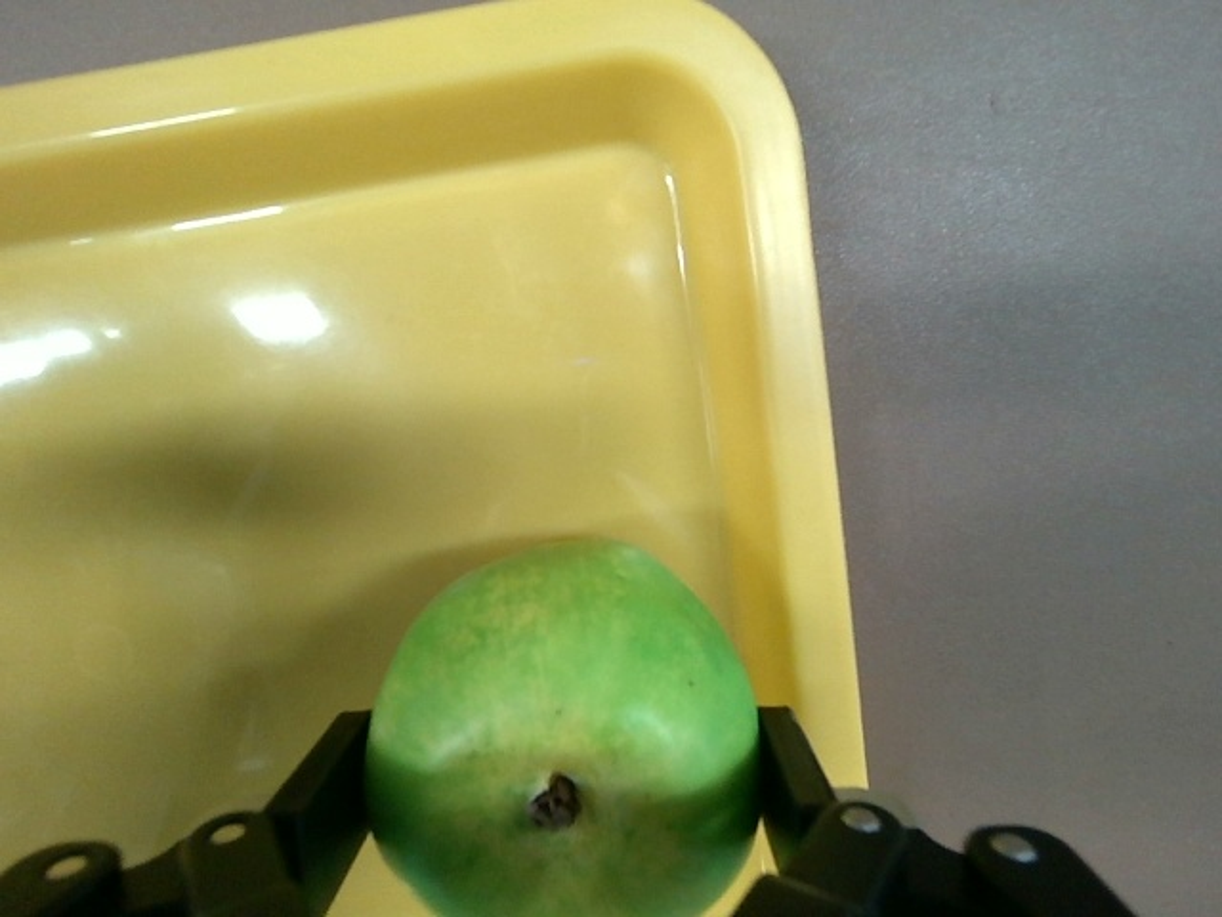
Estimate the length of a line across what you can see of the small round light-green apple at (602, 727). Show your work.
Actual size: about 7.0 cm
Opposite edges: (371, 727), (758, 727)
Size in pixels = 758 - 371 = 387 px
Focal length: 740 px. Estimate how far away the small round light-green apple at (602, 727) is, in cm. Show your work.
Distance from the camera = focal length * actual size / size in pixels = 740 * 7.0 / 387 = 13.4 cm
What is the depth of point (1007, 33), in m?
0.173
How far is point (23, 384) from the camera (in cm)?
18.7
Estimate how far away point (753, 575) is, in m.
0.179
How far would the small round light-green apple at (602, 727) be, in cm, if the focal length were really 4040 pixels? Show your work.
Distance from the camera = focal length * actual size / size in pixels = 4040 * 7.0 / 387 = 73.1 cm
